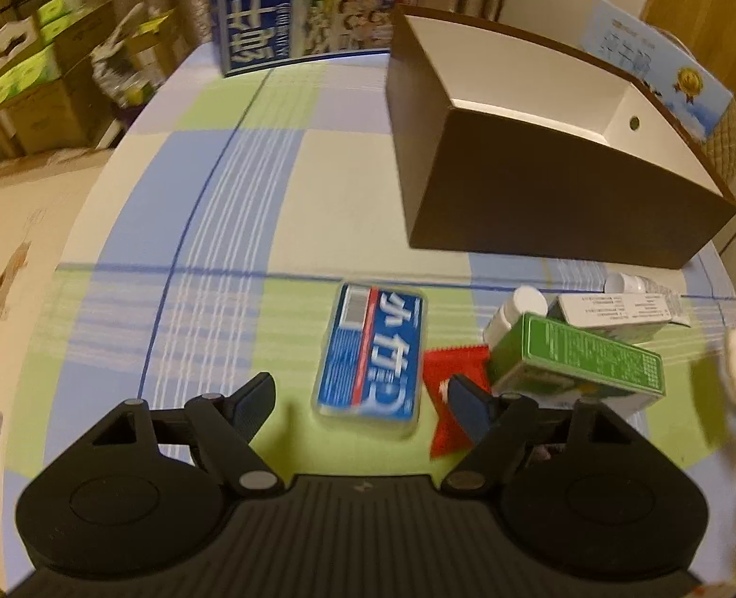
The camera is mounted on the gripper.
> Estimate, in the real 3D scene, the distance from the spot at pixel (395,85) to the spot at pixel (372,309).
24 centimeters.
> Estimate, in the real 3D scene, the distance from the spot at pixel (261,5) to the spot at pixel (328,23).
10 centimeters.
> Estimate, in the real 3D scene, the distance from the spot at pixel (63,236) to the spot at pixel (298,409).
73 centimeters.
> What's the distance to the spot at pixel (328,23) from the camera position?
36 centimeters.
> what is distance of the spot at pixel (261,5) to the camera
30 centimeters.
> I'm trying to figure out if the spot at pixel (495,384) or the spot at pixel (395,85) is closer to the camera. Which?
The spot at pixel (495,384).
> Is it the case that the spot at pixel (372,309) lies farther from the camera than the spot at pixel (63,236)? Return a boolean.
False
